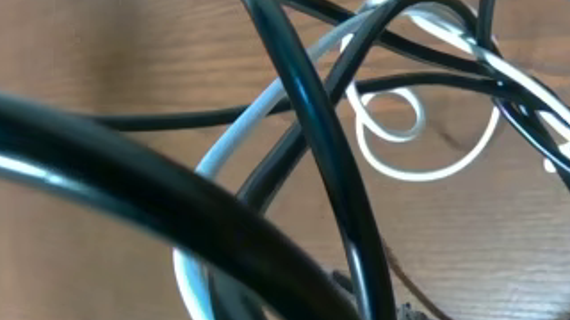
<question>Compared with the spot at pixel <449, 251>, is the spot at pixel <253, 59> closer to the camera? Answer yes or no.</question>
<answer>No</answer>
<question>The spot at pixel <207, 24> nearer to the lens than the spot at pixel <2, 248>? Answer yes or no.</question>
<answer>Yes</answer>
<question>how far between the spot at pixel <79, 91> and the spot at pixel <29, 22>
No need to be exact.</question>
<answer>0.12 metres</answer>
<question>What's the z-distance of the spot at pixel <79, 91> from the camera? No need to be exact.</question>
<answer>0.57 metres, roughly.</answer>
